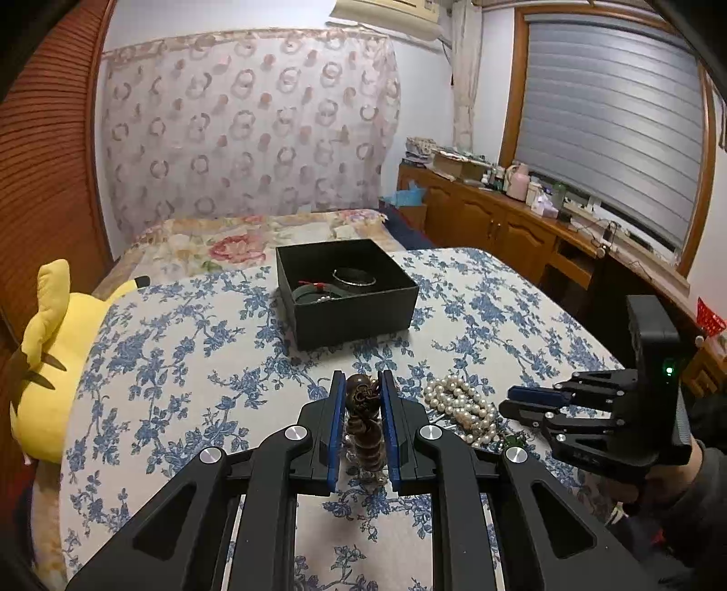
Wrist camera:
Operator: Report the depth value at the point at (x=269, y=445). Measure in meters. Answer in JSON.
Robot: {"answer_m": 0.07}
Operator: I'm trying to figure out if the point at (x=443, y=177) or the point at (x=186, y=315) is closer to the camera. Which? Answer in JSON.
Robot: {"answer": "point at (x=186, y=315)"}
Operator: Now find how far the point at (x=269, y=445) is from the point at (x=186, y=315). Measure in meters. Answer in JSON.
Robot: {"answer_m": 0.29}
